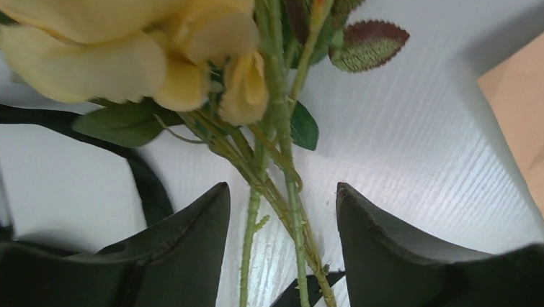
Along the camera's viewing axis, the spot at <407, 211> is 17.5 cm out.
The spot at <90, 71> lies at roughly 8.3 cm from the camera.
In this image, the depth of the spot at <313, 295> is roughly 20.8 cm.
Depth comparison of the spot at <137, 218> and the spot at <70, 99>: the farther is the spot at <137, 218>.
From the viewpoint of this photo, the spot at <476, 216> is 17.6 cm away.
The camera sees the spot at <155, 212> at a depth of 17.6 cm.
